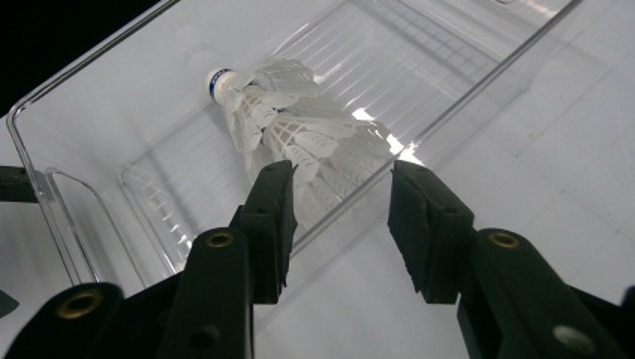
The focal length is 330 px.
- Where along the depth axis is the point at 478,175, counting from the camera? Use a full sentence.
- The camera's distance to the point at 478,175 comes out to 0.190 m.
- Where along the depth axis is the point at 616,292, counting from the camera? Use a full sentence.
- The camera's distance to the point at 616,292 comes out to 0.157 m.
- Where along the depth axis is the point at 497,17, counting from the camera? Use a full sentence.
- The camera's distance to the point at 497,17 comes out to 0.231 m.
